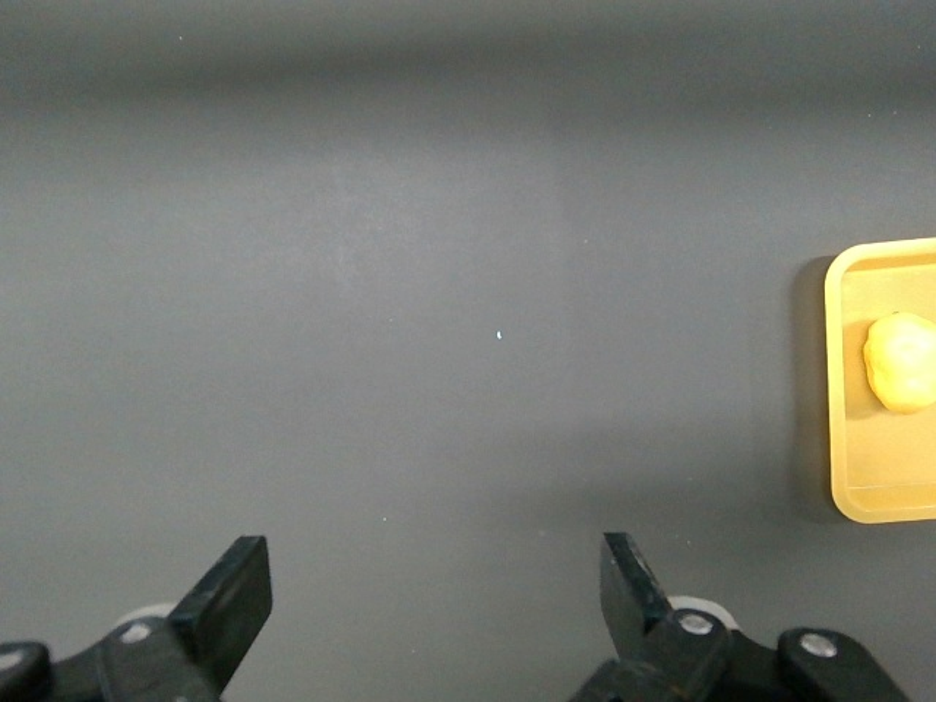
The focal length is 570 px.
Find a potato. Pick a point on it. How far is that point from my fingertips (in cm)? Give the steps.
Where the fingertips would meet: pixel (436, 571), depth ≈ 16.4 cm
Potato: pixel (903, 364), depth ≈ 50.3 cm
Forward = object depth − fingertip depth = 50.3 − 16.4 = 33.9 cm
Right of the fingertips ≈ 39.6 cm
Down from the fingertips ≈ -5.5 cm
Distance = √(forward² + right² + down²) = √(33.9² + 39.6² + (-5.5)²) = 52.4 cm
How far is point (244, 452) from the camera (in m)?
0.576
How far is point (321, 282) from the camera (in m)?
0.558
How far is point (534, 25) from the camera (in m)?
0.531
